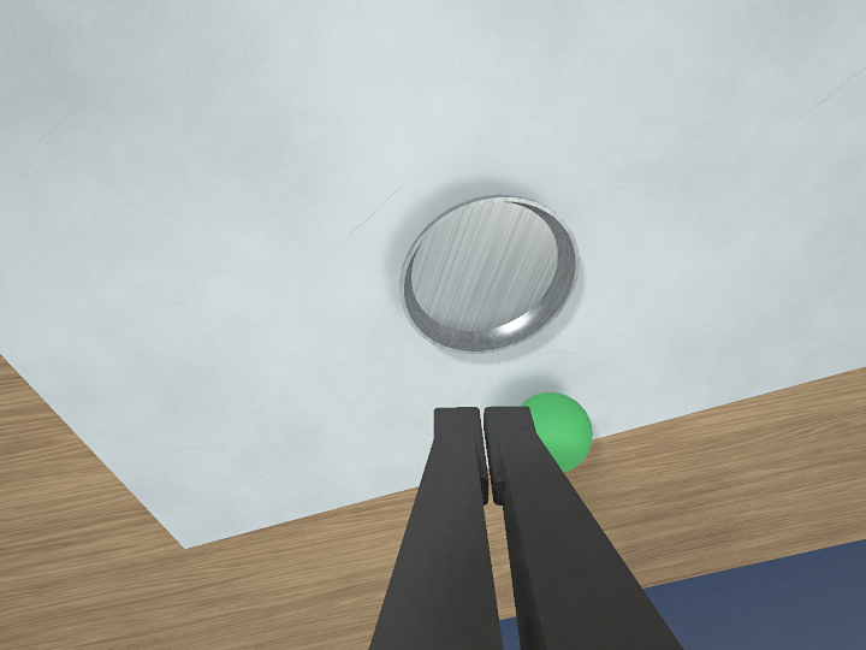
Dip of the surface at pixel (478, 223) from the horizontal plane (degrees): 0 deg
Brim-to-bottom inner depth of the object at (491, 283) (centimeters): 0.9 cm
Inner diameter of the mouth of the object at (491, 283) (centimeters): 6.9 cm
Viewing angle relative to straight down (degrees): 39 deg
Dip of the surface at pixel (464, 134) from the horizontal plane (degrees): 0 deg
